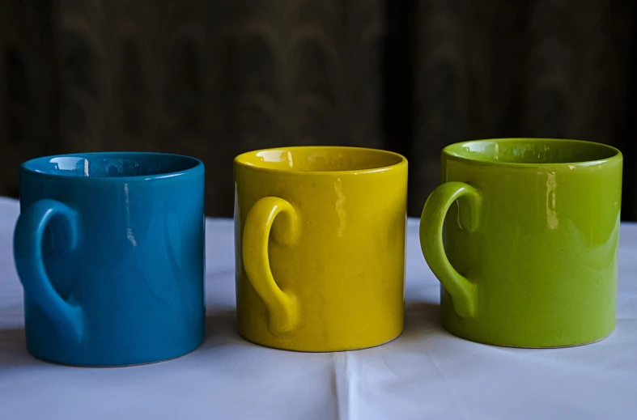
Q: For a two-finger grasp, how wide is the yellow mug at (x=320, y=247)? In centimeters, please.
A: ~7.7 cm
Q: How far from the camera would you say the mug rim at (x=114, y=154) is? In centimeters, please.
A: ~59.4 cm
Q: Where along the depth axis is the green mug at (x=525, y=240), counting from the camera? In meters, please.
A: ~0.558 m
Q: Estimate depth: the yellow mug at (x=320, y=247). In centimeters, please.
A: ~55.2 cm
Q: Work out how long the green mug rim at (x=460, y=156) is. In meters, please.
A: ~0.086 m
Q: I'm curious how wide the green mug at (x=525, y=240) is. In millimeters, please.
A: ~90 mm
